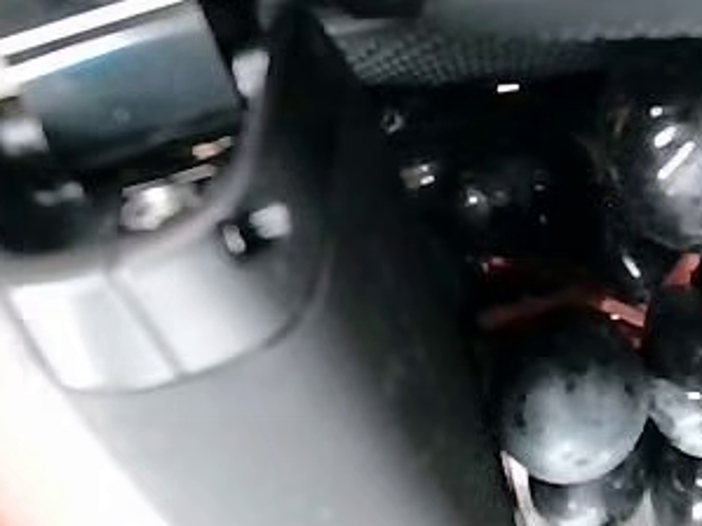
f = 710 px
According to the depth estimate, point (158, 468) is seven centimetres from the camera.
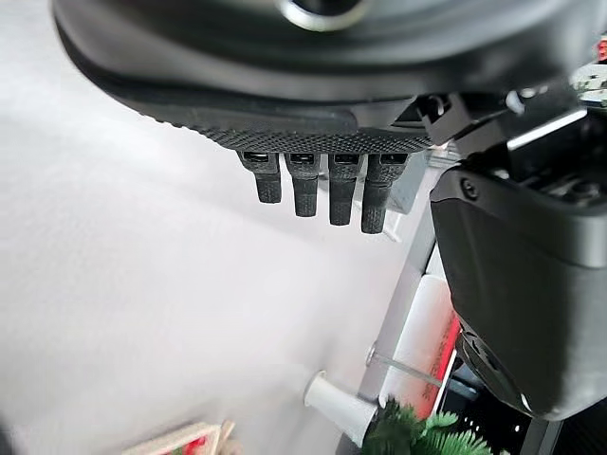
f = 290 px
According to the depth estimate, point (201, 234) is eighty-two centimetres from the camera.
